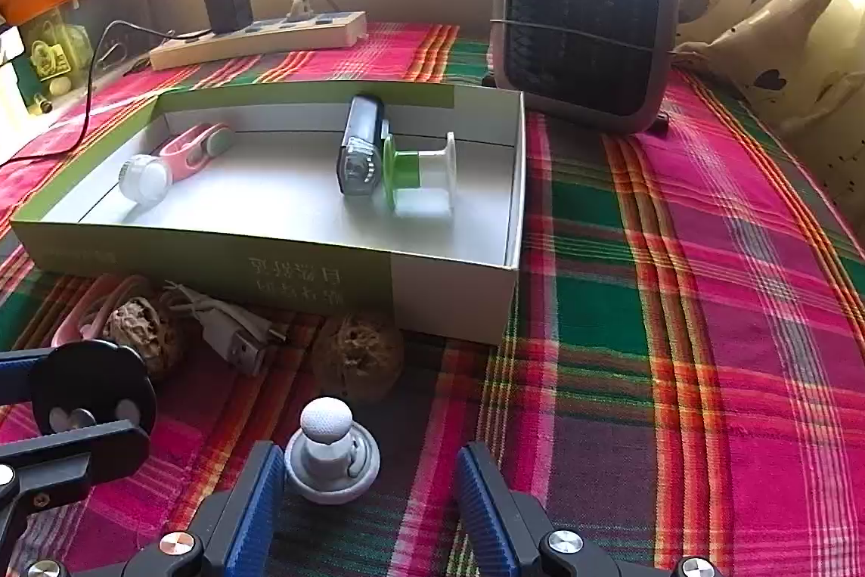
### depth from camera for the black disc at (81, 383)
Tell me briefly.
Somewhere near 12.8 centimetres.

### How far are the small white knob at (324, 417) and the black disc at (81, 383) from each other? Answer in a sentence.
My estimate is 8.4 centimetres.

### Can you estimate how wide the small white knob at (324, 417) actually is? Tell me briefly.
Around 1.2 centimetres across.

